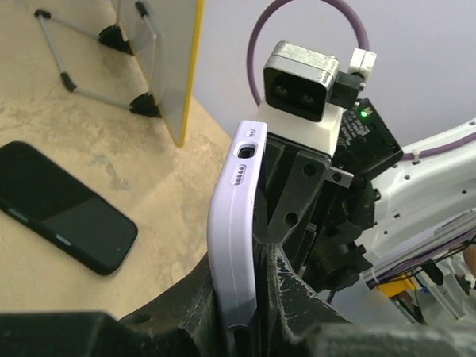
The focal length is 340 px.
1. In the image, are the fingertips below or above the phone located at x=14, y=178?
Below.
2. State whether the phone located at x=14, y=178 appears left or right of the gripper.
Left.
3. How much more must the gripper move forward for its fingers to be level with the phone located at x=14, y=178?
13.6 centimeters.
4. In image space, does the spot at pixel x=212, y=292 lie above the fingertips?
No.
